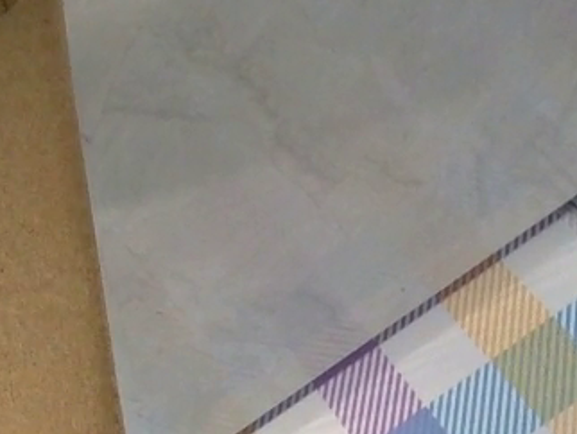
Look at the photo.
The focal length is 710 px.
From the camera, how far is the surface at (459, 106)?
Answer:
50.2 cm
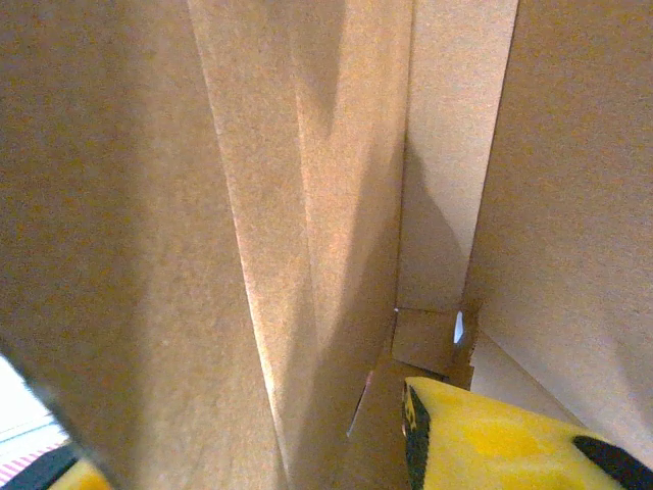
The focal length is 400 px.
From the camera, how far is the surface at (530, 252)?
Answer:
18.0 cm
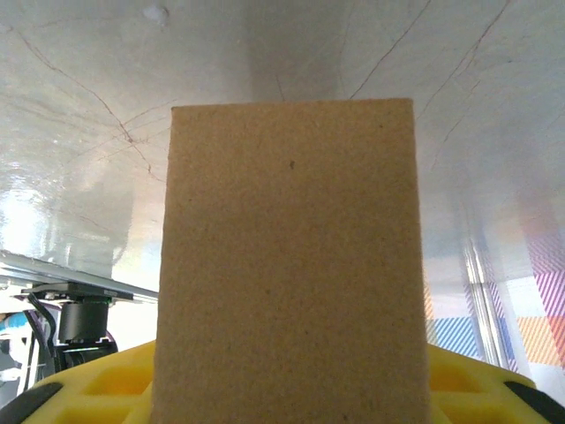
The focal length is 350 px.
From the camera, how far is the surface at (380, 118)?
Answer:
6.0 cm
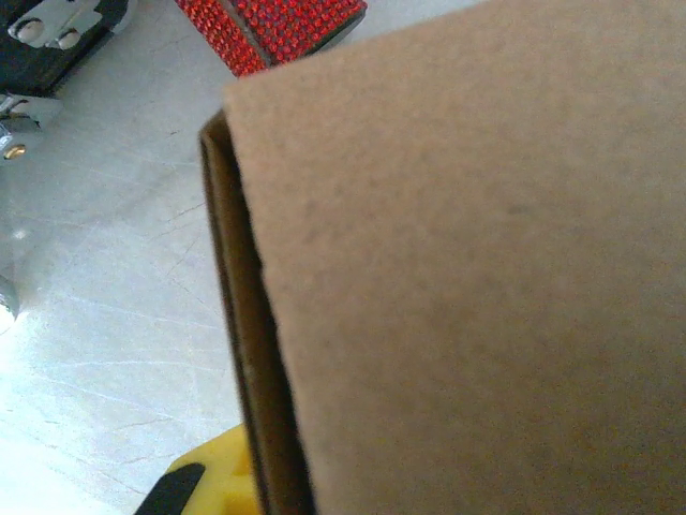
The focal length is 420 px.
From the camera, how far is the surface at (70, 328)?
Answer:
15.6 cm
